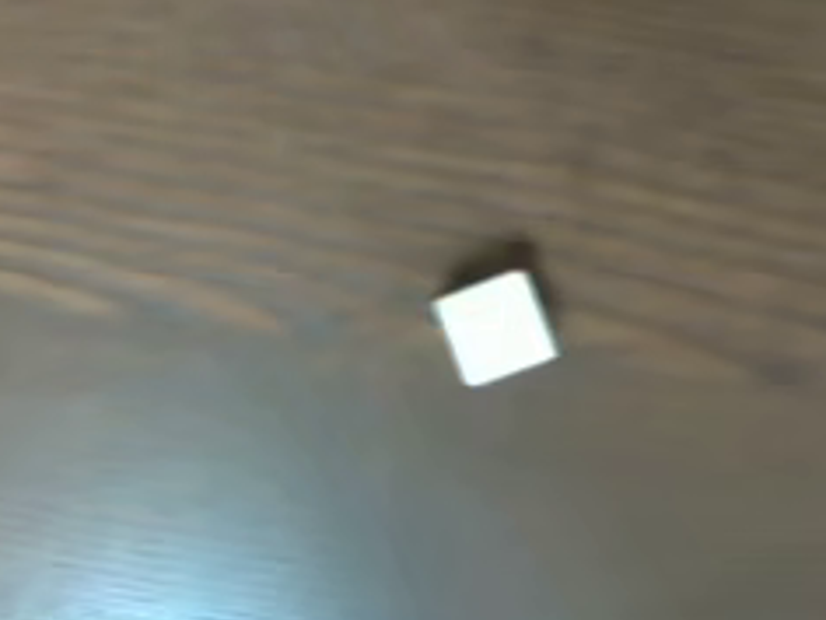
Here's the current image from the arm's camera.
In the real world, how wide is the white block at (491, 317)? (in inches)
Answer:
1.2 inches.
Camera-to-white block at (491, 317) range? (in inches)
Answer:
14.6 inches.
